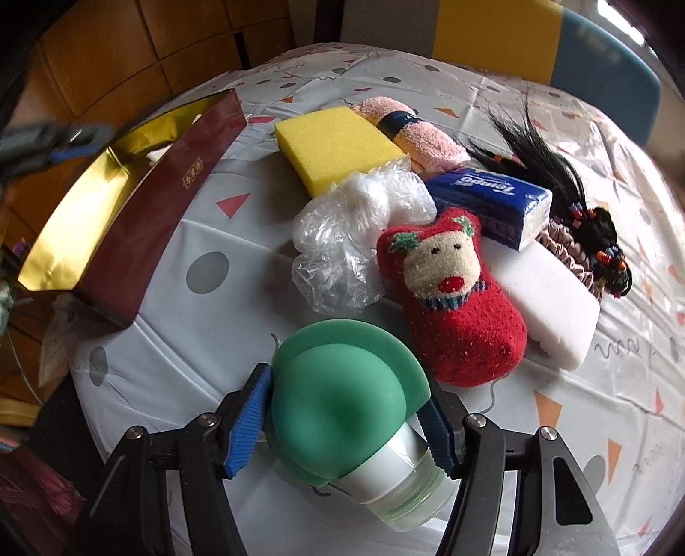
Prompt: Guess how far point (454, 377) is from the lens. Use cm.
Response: roughly 11.0 centimetres

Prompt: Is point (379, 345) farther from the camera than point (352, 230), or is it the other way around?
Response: point (352, 230)

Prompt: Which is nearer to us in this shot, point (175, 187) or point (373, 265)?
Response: point (373, 265)

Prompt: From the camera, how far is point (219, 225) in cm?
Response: roughly 17.4 centimetres

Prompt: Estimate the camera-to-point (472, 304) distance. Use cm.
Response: roughly 10.7 centimetres

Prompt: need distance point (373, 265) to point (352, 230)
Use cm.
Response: roughly 2.0 centimetres

